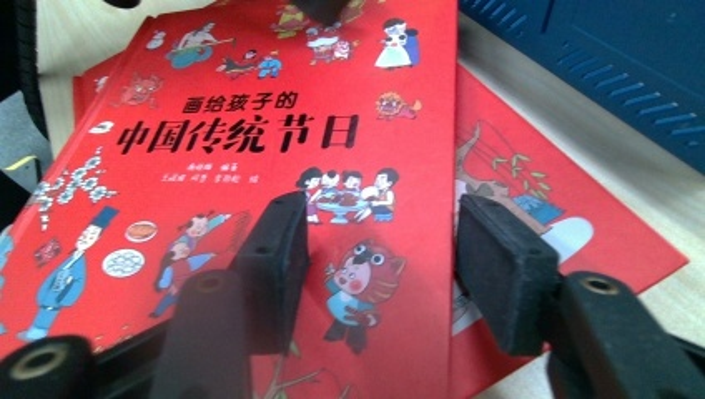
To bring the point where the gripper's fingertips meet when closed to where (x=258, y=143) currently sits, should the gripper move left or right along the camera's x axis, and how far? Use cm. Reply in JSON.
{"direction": "left", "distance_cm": 4.2}

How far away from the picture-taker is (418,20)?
15.1 centimetres

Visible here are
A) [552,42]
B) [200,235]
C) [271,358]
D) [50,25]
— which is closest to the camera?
[271,358]

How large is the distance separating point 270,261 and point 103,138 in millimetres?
137

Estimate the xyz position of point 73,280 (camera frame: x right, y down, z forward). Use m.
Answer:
(-0.083, 0.024, 0.107)

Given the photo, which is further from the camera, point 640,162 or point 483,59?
point 483,59

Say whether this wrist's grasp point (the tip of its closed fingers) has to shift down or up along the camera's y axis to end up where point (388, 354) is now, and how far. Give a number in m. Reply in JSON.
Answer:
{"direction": "down", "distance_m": 0.028}

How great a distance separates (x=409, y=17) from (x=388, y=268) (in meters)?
0.12

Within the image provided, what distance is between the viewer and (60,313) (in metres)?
0.10

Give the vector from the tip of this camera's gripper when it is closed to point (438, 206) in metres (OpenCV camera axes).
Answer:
(0.014, -0.004, -0.017)

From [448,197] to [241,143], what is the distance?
0.08 metres

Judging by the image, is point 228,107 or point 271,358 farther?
point 228,107

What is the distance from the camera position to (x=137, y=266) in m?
0.10

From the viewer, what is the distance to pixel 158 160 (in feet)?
0.46

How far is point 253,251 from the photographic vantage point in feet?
0.23

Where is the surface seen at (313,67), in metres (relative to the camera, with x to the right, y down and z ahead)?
(-0.016, -0.055, 0.152)

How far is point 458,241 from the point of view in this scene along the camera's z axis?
3.63 inches

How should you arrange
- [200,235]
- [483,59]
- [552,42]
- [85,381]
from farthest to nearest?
1. [483,59]
2. [552,42]
3. [200,235]
4. [85,381]

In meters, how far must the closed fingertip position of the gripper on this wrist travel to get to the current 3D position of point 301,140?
0.04

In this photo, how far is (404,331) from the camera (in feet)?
0.27

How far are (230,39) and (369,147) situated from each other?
0.11m

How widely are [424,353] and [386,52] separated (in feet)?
0.37

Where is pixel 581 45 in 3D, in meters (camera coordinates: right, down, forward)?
(0.092, -0.061, 0.144)

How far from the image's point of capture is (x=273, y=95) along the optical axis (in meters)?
0.15

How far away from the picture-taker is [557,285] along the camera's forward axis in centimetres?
6.7

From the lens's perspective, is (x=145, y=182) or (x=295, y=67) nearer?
(x=145, y=182)
